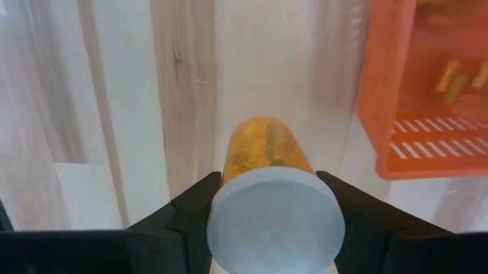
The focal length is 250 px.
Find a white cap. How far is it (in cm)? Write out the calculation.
Position in the image: (277, 227)
Edges: (209, 220), (343, 220)
Apparent span = 343 - 209 = 134 px
True span ≈ 3.9 cm
Distance from the camera = focal length * true span / apparent span = 250 * 3.9 / 134 = 7.3 cm
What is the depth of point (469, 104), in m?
0.156
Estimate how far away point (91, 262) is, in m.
0.036
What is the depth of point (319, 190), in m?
0.069
